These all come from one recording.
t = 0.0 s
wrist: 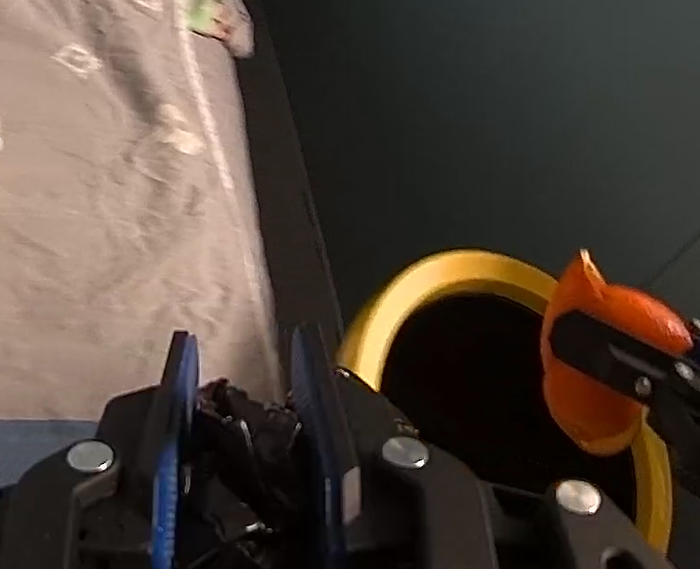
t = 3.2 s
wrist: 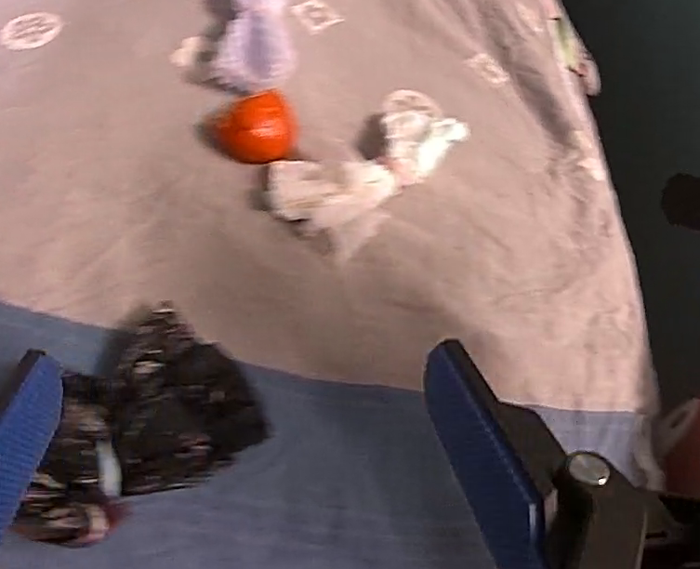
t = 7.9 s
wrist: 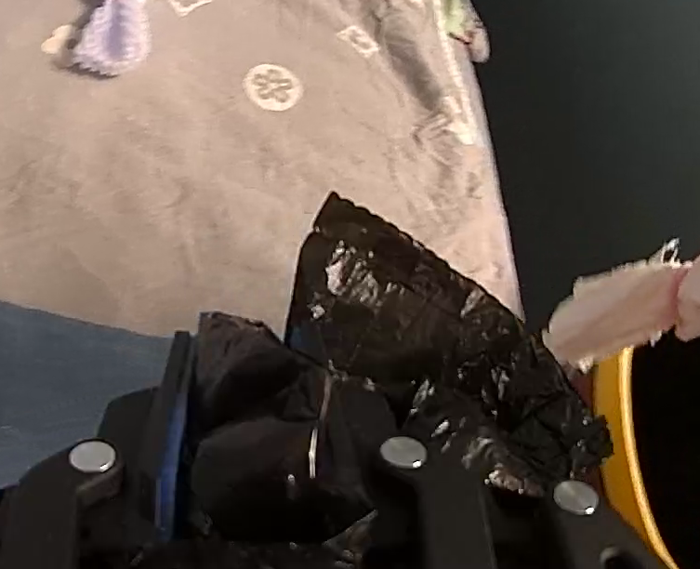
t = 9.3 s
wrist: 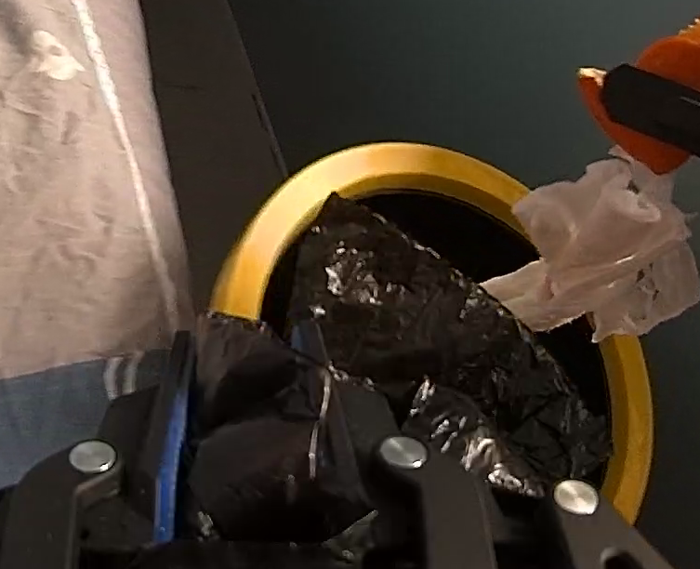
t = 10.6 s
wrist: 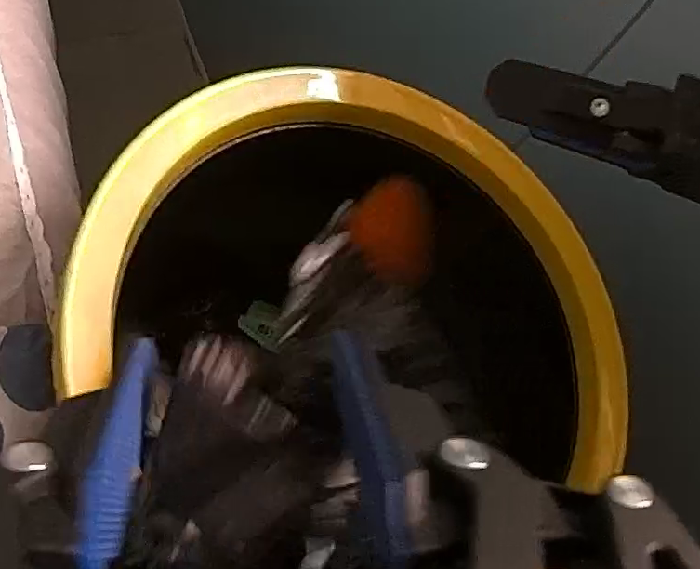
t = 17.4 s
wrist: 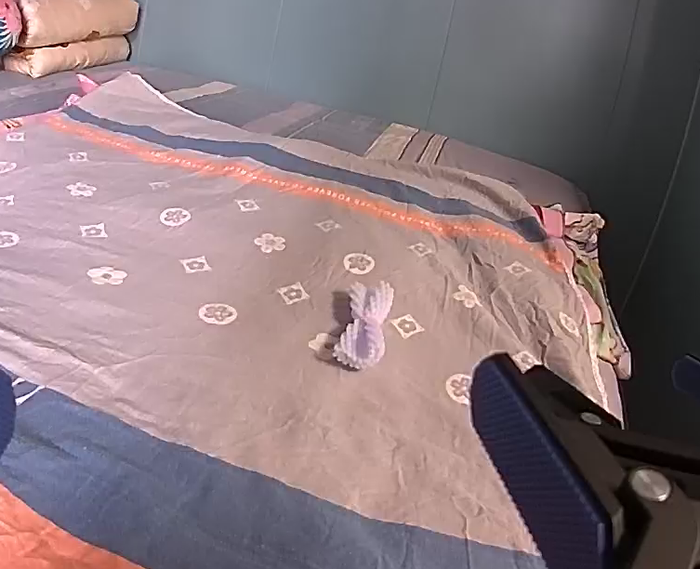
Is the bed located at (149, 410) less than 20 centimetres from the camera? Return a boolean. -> False
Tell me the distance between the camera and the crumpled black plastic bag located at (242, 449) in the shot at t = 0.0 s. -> 9.7 centimetres.
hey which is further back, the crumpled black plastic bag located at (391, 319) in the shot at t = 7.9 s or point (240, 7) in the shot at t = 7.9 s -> Point (240, 7) in the shot at t = 7.9 s.
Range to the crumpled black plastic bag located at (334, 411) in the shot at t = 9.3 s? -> 9.3 centimetres.
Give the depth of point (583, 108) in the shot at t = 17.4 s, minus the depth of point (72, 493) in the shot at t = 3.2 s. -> 150.5 centimetres.
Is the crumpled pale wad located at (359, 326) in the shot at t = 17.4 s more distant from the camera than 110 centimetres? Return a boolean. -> False
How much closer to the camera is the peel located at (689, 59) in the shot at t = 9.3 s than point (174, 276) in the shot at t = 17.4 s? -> 54.8 centimetres.
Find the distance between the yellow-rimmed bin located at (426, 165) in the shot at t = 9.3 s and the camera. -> 33.5 centimetres.
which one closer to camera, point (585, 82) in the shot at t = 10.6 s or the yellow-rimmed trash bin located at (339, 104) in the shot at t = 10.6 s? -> Point (585, 82) in the shot at t = 10.6 s.
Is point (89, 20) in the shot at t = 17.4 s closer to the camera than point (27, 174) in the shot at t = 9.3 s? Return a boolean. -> False
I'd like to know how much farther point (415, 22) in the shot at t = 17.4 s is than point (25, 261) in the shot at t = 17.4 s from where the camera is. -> 111.9 centimetres.
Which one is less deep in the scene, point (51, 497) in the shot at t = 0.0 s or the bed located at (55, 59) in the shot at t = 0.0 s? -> Point (51, 497) in the shot at t = 0.0 s.
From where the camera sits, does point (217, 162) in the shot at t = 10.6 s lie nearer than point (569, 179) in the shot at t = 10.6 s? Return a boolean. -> True
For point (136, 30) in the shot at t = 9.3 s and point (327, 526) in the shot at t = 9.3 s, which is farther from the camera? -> Point (136, 30) in the shot at t = 9.3 s.
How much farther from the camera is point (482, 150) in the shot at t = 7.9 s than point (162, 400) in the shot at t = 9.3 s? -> 37.9 centimetres.
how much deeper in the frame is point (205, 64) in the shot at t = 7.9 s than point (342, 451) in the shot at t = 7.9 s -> 31.9 centimetres.
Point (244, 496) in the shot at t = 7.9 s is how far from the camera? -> 8.0 centimetres.
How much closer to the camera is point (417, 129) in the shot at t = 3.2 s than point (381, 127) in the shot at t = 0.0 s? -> 57.6 centimetres.
